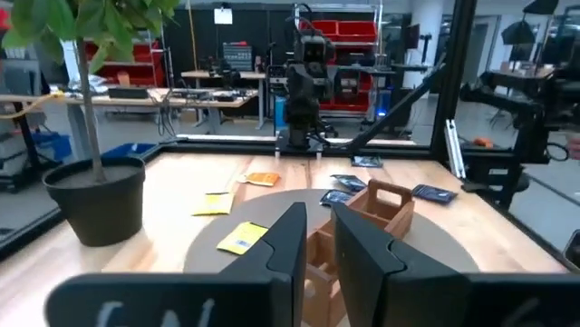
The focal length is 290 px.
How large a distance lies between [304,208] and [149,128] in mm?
4033

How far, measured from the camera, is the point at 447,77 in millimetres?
686

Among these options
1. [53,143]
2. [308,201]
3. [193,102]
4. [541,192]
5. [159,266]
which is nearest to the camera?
[159,266]

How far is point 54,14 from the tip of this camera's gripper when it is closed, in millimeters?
340

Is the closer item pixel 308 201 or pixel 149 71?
pixel 308 201

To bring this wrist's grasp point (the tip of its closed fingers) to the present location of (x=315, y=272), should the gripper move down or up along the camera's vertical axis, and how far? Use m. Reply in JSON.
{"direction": "down", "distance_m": 0.078}

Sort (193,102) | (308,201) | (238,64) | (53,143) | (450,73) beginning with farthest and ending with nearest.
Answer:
(238,64) > (53,143) > (193,102) > (450,73) > (308,201)

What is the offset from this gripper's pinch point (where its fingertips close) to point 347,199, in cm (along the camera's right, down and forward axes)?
(9.0, 4.1, 42.3)

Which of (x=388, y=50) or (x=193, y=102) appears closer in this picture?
(x=193, y=102)

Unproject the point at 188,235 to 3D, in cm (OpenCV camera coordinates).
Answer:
(-15.4, 10.2, 43.1)

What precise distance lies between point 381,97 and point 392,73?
325mm

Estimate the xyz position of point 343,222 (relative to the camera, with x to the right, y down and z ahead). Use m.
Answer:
(0.015, 0.017, 0.086)

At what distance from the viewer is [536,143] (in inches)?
28.68

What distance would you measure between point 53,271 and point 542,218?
8.858 ft

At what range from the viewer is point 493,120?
3.72 m

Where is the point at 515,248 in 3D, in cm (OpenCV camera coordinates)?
(32.0, 11.8, 41.7)

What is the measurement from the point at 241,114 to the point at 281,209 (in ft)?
10.88

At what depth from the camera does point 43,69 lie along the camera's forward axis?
7.005 ft

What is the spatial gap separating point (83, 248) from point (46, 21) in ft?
0.93

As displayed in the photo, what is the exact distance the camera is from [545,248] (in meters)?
0.41

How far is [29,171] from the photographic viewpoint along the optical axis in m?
2.49

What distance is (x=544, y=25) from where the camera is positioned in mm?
3802

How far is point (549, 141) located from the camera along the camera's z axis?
0.74 metres

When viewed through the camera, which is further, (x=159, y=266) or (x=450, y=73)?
(x=450, y=73)

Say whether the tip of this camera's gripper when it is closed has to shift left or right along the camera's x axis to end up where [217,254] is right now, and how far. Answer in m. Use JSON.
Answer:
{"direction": "left", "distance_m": 0.109}

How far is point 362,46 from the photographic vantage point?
3.98 meters

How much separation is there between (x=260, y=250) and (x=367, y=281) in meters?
0.03
